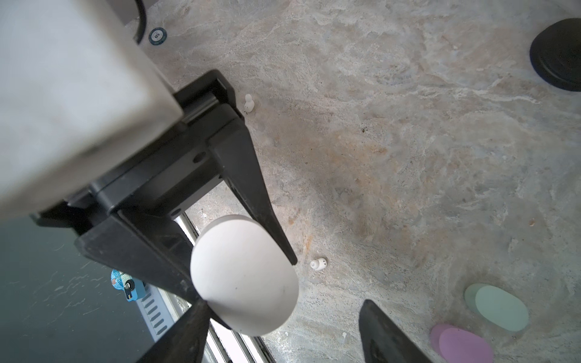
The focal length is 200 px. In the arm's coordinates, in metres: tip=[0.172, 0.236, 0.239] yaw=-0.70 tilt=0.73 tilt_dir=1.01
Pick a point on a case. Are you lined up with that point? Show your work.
Case: pixel (244, 276)
Where the gripper would land, going straight down: (278, 310)
Offset right in the image ≈ -0.014 m
Offset up in the image ≈ 0.015 m
Image right, in the arm's axes = (cos(yaw), sin(yaw)) = (cos(-0.70), sin(-0.70)) = (0.765, -0.644)
Image up, in the arm's axes = (-sin(yaw), cos(yaw)) = (0.644, 0.765)
Move = offset right · image right + offset up · image up = -0.014 · (0.765, -0.644) + 0.015 · (0.644, 0.765) = (-0.001, 0.020) m
New position = tip + move = (0.172, 0.236) + (-0.001, 0.020) = (0.171, 0.256) m
Distance to move = √((-0.001)² + 0.020²) = 0.02002 m
Lined up (within 0.02 m)? 0.02002 ≥ 0.02, so no
